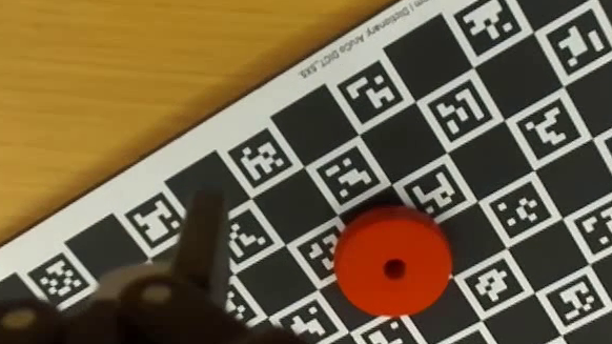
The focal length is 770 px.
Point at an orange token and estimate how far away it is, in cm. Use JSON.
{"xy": [394, 257], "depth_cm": 24.1}
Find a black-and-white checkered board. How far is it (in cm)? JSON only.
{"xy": [571, 88], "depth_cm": 23.3}
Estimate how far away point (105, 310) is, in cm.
11.7
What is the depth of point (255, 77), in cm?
23.6
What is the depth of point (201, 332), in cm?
10.5
